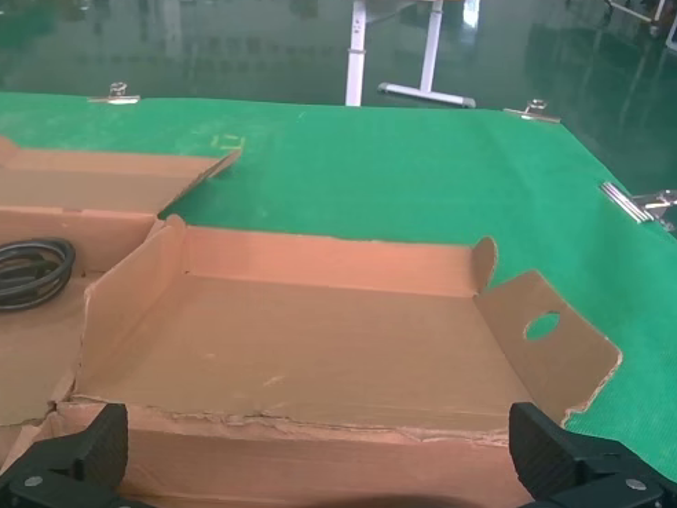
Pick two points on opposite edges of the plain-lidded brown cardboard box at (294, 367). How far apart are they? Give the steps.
True span ≈ 25.1 cm
Opposite edges: (81, 354), (599, 388)
Apparent span = √((599 − 81)² + (388 − 354)²) = 519 px
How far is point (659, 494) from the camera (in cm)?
9.4
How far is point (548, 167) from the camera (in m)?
0.593
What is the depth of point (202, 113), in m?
0.706
